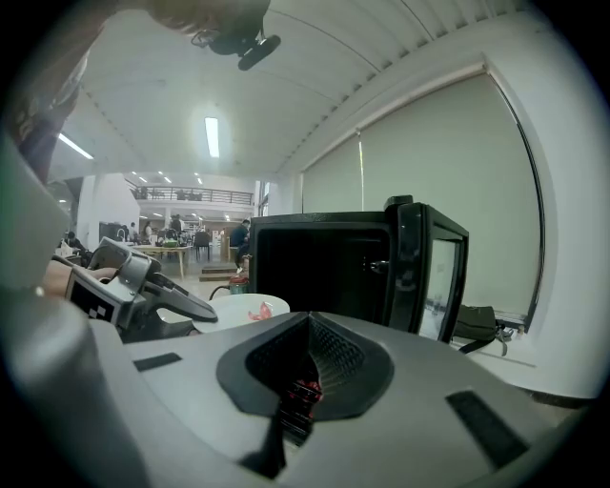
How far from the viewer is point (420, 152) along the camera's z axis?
100.9 cm

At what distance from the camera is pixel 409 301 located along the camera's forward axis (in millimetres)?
155

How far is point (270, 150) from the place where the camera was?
2.59 metres

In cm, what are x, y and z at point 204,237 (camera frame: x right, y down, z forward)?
(-272.0, -12.8, 328.4)

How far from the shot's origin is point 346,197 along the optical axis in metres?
1.89

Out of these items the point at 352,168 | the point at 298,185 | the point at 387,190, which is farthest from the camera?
the point at 298,185

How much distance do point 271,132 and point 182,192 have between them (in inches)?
123.29

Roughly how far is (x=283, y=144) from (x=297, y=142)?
0.931ft

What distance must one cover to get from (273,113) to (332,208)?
165.9 centimetres

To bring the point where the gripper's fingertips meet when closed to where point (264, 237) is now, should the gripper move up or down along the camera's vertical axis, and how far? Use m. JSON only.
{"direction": "up", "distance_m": 0.066}

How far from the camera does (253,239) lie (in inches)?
14.21

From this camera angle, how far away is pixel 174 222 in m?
2.94

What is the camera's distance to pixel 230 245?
139.67 inches

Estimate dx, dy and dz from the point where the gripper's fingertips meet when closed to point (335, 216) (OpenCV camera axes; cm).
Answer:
(5.3, -9.9, 14.7)

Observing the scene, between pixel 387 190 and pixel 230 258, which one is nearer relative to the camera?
pixel 387 190

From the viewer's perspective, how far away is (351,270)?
0.54m

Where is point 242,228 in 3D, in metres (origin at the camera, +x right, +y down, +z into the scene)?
(-1.775, -0.384, 3.641)

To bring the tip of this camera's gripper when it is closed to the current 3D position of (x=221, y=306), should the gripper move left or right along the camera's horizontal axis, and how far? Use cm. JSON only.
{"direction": "left", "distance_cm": 14.2}

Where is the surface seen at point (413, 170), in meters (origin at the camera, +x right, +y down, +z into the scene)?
(0.968, -0.679, 1.104)

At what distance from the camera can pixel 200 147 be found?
2144mm

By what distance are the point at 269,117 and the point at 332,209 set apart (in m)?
1.70

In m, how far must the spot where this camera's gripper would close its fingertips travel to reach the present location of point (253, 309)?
0.16

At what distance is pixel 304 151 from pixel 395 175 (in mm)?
1841

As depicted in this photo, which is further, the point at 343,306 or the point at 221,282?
the point at 221,282

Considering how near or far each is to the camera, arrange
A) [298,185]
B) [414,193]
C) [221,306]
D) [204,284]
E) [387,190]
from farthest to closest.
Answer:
1. [298,185]
2. [204,284]
3. [387,190]
4. [414,193]
5. [221,306]

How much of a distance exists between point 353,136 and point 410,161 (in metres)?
0.97

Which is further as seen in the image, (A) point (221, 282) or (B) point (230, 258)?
(B) point (230, 258)
